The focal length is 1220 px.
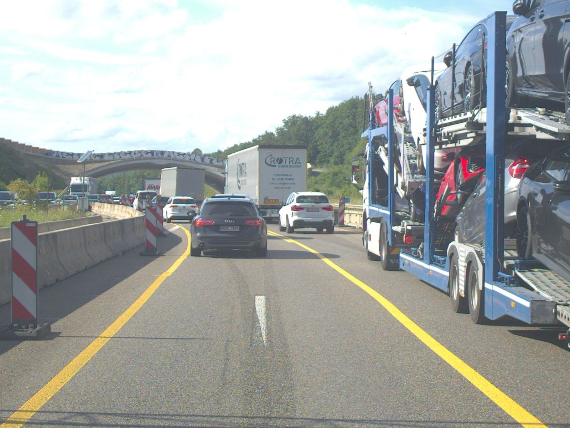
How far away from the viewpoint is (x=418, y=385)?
9.87m

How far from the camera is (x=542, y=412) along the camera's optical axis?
8.73m

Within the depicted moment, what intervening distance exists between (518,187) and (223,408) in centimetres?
535

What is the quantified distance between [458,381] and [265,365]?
6.13ft

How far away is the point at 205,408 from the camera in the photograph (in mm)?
8697

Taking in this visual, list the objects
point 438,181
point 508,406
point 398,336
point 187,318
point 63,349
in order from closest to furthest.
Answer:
point 508,406
point 63,349
point 398,336
point 187,318
point 438,181

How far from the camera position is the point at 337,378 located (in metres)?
10.1

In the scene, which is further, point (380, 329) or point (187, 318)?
point (187, 318)

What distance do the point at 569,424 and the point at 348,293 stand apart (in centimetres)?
1045

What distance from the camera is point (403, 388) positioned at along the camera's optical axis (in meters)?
9.64

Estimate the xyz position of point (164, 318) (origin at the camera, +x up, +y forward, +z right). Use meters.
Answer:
(-1.26, 14.89, -1.47)

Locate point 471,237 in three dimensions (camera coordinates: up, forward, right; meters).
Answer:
(-0.34, 17.61, 2.69)

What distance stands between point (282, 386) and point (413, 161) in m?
13.3

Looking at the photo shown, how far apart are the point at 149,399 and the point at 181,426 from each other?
3.54 feet

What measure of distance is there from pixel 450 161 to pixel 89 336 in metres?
10.0

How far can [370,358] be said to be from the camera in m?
11.4

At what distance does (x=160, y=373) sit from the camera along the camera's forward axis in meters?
10.4

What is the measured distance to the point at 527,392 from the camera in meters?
9.60

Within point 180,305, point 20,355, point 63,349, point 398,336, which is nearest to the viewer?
point 20,355

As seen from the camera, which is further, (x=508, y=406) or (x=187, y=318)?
(x=187, y=318)

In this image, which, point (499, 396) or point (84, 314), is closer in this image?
point (499, 396)

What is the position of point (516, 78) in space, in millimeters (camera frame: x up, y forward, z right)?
(1414, 12850, 2436)

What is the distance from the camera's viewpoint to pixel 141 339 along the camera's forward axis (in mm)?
12723
